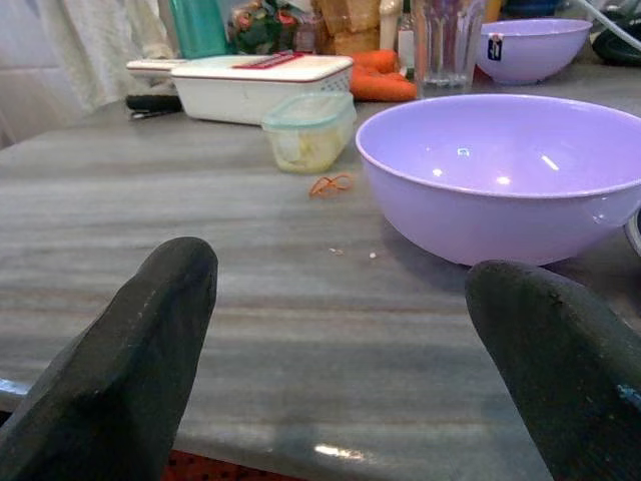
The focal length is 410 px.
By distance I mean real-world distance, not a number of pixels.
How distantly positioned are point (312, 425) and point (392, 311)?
0.07 meters

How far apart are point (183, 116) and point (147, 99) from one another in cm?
8.3

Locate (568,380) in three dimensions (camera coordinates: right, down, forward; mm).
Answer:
(40, 23, 67)

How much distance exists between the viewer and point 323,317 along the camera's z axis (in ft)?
0.62

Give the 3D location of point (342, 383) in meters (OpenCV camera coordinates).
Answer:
(0.007, 0.056, 0.159)

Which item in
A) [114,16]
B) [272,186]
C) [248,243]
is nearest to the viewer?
[248,243]

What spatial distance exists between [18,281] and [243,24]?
0.49 meters

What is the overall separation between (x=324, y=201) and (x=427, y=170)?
7.3 cm

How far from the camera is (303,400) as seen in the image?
0.507 feet

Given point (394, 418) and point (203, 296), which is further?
point (394, 418)

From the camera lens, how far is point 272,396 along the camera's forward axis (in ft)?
0.52

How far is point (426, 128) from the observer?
255 mm

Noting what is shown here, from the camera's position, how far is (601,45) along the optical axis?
0.55 metres

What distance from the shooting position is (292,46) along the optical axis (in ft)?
1.97

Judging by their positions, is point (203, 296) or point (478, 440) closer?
point (203, 296)

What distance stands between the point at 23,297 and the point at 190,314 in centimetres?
19.7

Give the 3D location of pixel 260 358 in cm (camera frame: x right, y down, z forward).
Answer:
(-2.7, 5.0, 17.3)

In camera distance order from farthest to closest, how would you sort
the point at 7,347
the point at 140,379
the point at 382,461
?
1. the point at 7,347
2. the point at 382,461
3. the point at 140,379

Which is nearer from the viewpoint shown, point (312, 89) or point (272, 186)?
point (272, 186)

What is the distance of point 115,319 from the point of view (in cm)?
6.4

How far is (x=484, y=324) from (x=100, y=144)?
465 millimetres

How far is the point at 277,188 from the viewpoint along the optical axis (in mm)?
307

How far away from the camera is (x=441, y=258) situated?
0.712ft
